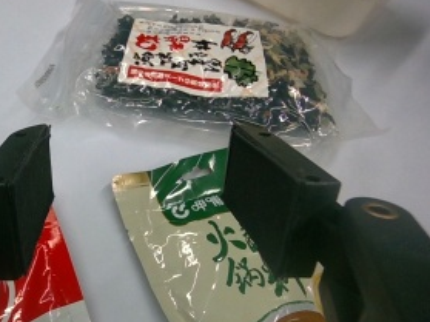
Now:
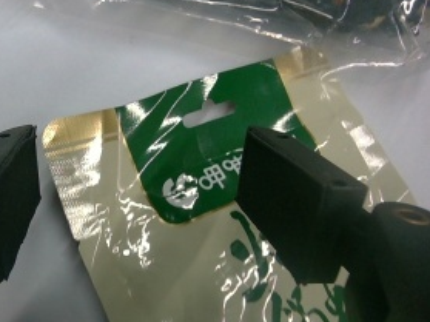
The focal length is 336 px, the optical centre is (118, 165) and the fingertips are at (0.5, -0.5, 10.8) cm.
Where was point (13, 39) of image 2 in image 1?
[96, 141]
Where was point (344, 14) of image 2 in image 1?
[270, 122]
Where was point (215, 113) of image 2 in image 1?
[202, 173]
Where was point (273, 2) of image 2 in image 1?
[227, 119]
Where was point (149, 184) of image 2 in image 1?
[164, 208]
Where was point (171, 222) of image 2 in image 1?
[177, 225]
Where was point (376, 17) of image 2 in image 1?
[291, 123]
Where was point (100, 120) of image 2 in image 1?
[139, 176]
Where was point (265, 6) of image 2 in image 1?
[223, 121]
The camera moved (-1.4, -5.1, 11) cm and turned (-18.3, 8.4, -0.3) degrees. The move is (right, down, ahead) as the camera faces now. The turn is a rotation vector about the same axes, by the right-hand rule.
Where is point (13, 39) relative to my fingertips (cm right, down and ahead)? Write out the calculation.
In image 1: (96, 141)
Lens distortion: small
Corrected for the turn = (96, 141) rotated by (18.3, -8.4, 0.3) degrees = (42, 24)
Disparity in x = 42 - 13 = 29 px
Pixels from centre = 42 - 118 = -76 px
Depth = (focal length * move right - pixels from centre * move ahead) / disparity = (336 * (-1.4) - (-76) * 11) / 29 = (-470.4 - (-836)) / 29 = 365.6 / 29 = 12.6 cm
Right of the camera = (x - centre x) * depth / focal length = (13 - 118) * 12.6 / 336 = -3.9 cm
Down from the camera = (y - centre y) * depth / focal length = (39 - 165) * 12.6 / 336 = -4.7 cm
Offset = (right, down, depth) - fingertips = (-3.9, -4.7, 12.6) - (0.5, -0.5, 10.8) = (-4.4, -4.2, 1.8) cm
Between the fingers? no
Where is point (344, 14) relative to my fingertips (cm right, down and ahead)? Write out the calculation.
In image 1: (270, 122)
Lens distortion: small
Corrected for the turn = (270, 122) rotated by (18.3, -8.4, 0.3) degrees = (225, 11)
Disparity in x = 225 - 344 = -119 px
Pixels from centre = 225 - 118 = 107 px
Depth = (focal length * move right - pixels from centre * move ahead) / disparity = (336 * (-1.4) - 107 * 11) / (-119) = (-470.4 - 1177) / (-119) = -1647.4 / (-119) = 13.8 cm
Right of the camera: about 9.4 cm
Down from the camera: about -6.3 cm
Offset = (right, down, depth) - fingertips = (9.4, -6.3, 13.8) - (0.5, -0.5, 10.8) = (8.9, -5.8, 3.0) cm
Between the fingers? no
